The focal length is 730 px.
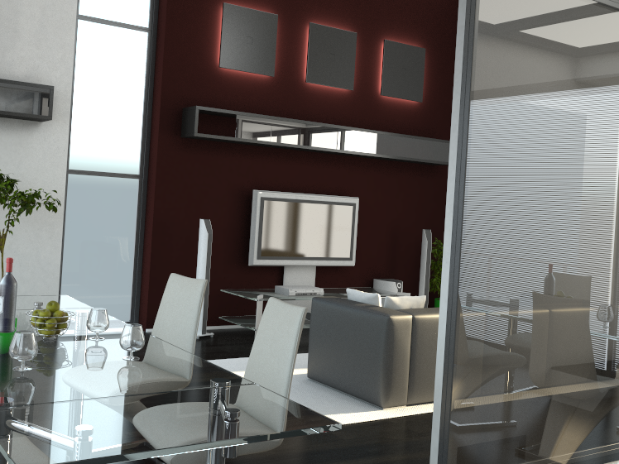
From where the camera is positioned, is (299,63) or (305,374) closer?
(305,374)

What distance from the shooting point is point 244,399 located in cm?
241

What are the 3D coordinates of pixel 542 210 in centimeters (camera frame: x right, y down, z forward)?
(100, -9, 320)

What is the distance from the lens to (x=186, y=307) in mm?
3774

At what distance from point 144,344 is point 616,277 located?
76.4 inches

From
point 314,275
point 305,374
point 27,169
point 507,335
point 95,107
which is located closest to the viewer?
point 507,335

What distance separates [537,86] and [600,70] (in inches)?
11.8

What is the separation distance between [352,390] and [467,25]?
2818mm

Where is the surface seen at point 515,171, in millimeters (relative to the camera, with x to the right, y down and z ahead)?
(921, -271, 3317)

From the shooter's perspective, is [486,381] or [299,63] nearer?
[486,381]

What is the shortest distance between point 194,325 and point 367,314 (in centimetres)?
182

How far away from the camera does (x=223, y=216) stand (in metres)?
7.75

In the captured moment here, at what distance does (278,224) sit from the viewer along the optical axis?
26.0 feet

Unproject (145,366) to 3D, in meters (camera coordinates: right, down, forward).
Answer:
(-0.62, 0.51, 2.75)

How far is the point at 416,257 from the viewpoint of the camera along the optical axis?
9413 mm

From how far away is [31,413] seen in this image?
2.08 meters

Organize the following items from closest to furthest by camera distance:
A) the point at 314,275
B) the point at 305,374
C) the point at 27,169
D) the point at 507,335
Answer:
the point at 507,335, the point at 305,374, the point at 27,169, the point at 314,275

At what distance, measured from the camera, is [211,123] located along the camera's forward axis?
7590 mm

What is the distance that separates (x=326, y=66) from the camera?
27.3 feet

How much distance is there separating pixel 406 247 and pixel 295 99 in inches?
96.4

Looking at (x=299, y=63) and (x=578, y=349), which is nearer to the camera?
(x=578, y=349)

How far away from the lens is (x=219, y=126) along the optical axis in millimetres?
7648

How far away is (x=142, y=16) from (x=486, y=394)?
5.45m
